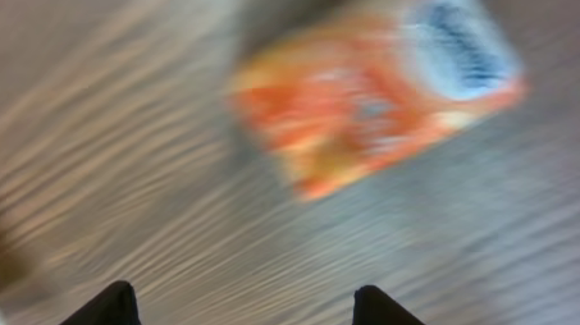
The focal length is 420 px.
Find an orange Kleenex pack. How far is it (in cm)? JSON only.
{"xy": [378, 82], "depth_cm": 13.1}
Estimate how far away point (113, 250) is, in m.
0.219
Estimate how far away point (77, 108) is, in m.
0.180
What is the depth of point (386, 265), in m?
0.193
